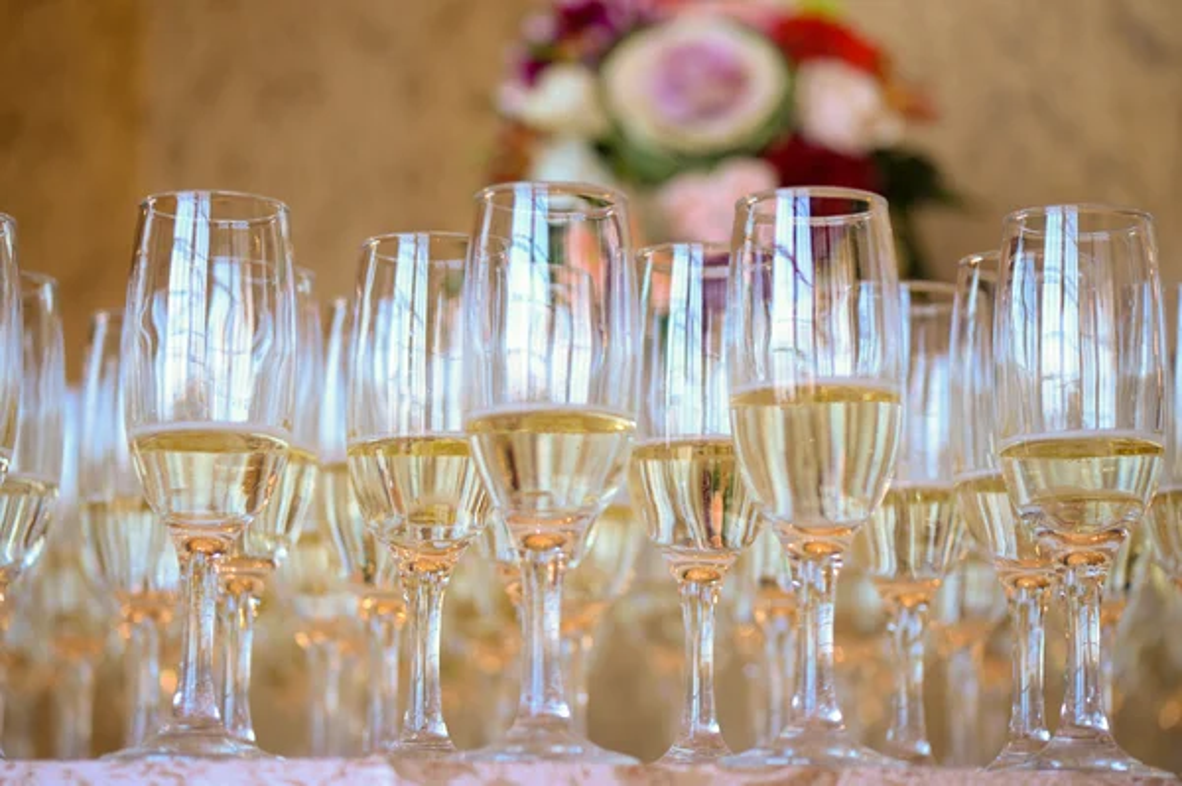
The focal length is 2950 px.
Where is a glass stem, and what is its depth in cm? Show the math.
Position in the image: (424, 660)
Edge pixels: (424, 572), (424, 745)
Size in pixels = 745 − 572 = 173 px
Physical size ≈ 6.3 cm
Depth = focal length × physical size / size in pixels = 2950 × 6.3 / 173 = 107.4 cm
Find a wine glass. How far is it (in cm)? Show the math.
Position in the image: (548, 408)
Edge pixels: (544, 759), (552, 184)
Size in pixels = √((552 − 544)² + (759 − 184)²) = 575 px
Physical size ≈ 19.4 cm
Depth = focal length × physical size / size in pixels = 2950 × 19.4 / 575 = 99.5 cm
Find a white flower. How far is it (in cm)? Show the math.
Position in the image: (694, 85)
Edge pixels: (603, 89), (788, 79)
Size in pixels = √((788 − 603)² + (89 − 79)²) = 185 px
Physical size ≈ 12.4 cm
Depth = focal length × physical size / size in pixels = 2950 × 12.4 / 185 = 197.7 cm
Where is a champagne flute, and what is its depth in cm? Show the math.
Position in the image: (814, 414)
Edge pixels: (814, 190), (814, 765)
Size in pixels = 765 − 190 = 575 px
Physical size ≈ 19.5 cm
Depth = focal length × physical size / size in pixels = 2950 × 19.5 / 575 = 100.0 cm
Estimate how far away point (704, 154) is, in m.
1.96
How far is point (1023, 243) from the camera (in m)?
1.03
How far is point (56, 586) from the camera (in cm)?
167.7
